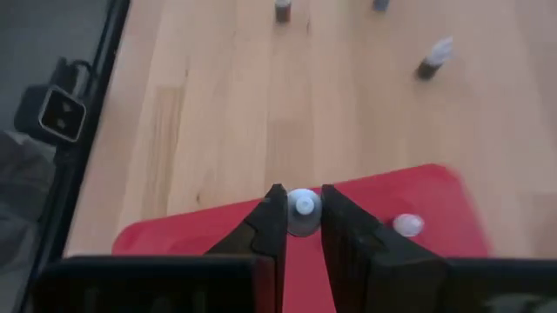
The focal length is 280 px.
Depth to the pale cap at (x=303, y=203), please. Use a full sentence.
The distance between the lens and the pale cap at (x=303, y=203) is 9.4 centimeters.
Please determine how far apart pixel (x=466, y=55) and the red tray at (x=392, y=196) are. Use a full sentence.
Measured point to point, pixel (x=466, y=55) and the red tray at (x=392, y=196) are 19.0 centimeters apart.
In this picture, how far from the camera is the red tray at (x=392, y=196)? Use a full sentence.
The range from the camera to the red tray at (x=392, y=196) is 26.0 centimeters.
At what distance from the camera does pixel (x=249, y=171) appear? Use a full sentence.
Pixel (x=249, y=171) lies at roughly 28.1 centimeters from the camera.
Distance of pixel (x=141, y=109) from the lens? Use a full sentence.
The distance between the camera and pixel (x=141, y=109) comes out to 31.3 centimeters.
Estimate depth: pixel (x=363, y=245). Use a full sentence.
Looking through the camera, pixel (x=363, y=245) is about 6.2 centimeters away.
